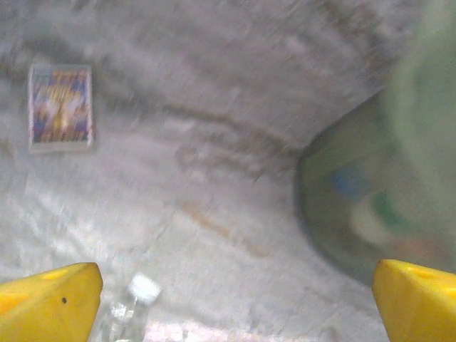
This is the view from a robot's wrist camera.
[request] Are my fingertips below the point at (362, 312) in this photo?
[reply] No.
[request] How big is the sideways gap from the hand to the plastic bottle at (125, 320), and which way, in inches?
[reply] Left: 4.5 inches.
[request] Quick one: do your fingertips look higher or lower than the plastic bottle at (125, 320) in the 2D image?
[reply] Higher.
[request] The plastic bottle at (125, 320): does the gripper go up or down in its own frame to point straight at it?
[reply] Down.
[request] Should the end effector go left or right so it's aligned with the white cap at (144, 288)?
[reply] Left.
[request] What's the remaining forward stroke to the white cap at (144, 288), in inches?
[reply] 5.2 inches.
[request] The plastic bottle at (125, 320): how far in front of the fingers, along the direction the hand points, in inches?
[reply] 5.0 inches.
